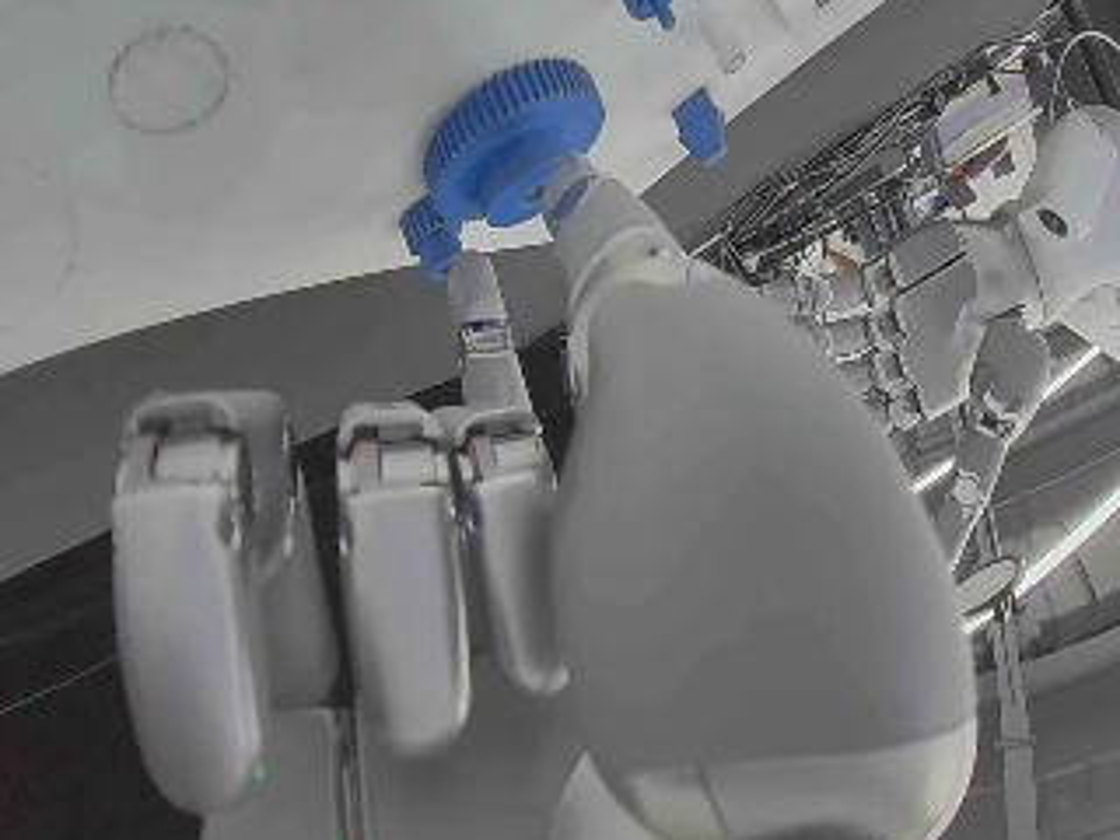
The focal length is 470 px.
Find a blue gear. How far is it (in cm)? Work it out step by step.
Location: (495, 152)
Opposite edges: (441, 214), (585, 70)
Apparent size = √((585 − 441)² + (214 − 70)²) = 204 px
True size ≈ 5.6 cm
Depth = focal length × true size / apparent size = 470 × 5.6 / 204 = 12.9 cm
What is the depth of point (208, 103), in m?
0.068
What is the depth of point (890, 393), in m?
0.245
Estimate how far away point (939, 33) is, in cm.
28.7
